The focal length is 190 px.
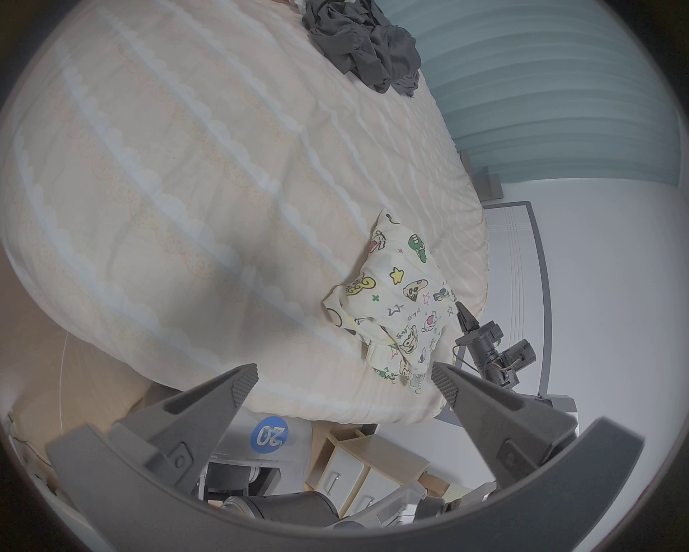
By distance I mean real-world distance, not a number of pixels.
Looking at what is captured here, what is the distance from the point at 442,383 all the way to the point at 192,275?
6.98 inches

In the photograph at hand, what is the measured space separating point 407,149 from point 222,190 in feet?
1.374

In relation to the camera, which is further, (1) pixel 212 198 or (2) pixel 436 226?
(2) pixel 436 226

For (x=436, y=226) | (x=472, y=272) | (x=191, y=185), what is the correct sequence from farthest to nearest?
(x=472, y=272) → (x=436, y=226) → (x=191, y=185)

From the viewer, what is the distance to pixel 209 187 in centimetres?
12.2

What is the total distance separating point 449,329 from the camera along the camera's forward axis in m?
0.578

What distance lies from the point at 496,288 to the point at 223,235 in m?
1.208

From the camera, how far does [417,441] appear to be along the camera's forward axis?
682 millimetres

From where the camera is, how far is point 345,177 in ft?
0.766

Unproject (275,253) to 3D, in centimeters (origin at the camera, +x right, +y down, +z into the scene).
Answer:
(-6.3, -2.1, 16.7)

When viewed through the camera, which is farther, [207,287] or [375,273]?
[375,273]

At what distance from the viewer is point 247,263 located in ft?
0.484

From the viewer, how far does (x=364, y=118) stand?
0.265 meters

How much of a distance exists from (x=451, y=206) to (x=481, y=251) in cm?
25.3

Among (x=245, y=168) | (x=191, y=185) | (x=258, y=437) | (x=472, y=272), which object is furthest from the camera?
(x=472, y=272)

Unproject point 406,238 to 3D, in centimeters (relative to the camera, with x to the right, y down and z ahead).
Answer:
(8.5, -5.1, 24.2)

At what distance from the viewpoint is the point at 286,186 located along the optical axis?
0.174 metres

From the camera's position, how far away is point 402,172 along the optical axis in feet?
1.144

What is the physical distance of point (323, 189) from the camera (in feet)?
0.684

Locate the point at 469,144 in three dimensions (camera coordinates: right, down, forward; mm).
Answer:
(1021, -1063, 1125)

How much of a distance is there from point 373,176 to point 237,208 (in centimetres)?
22.0

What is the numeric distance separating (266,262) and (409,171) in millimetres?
374

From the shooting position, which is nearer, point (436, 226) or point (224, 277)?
point (224, 277)
